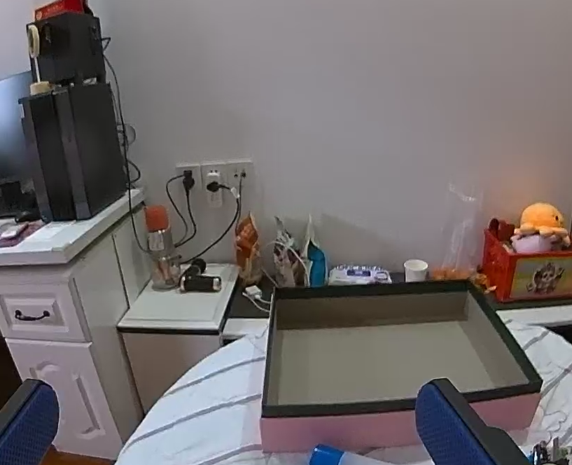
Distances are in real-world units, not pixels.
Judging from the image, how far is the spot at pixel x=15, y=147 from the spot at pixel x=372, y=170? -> Around 3.8ft
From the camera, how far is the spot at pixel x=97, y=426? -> Around 3.5ft
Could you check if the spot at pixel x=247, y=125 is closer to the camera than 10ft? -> Yep
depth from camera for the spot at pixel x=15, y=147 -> Around 3.9ft
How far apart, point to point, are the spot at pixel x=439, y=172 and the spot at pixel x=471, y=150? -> Around 0.4ft
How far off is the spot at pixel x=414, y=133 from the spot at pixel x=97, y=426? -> Around 4.2ft
